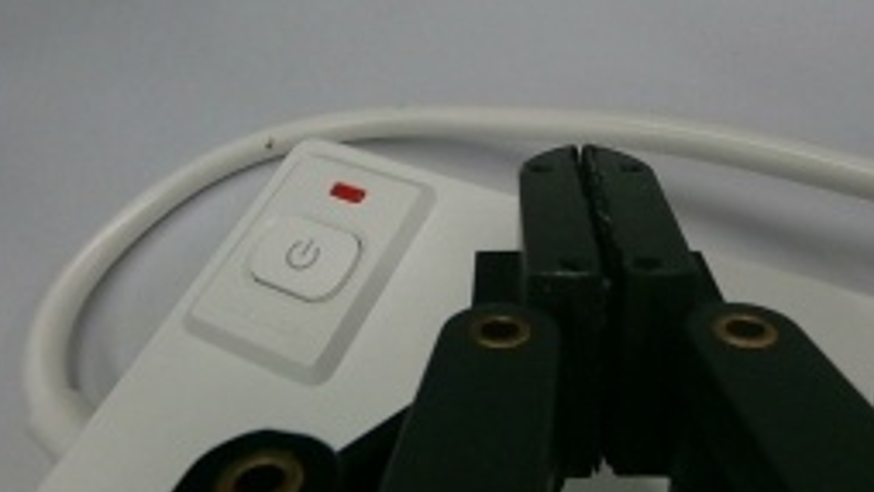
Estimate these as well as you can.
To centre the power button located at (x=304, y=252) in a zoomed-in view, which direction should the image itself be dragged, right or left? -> Right
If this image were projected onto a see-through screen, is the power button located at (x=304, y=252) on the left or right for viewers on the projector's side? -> Left
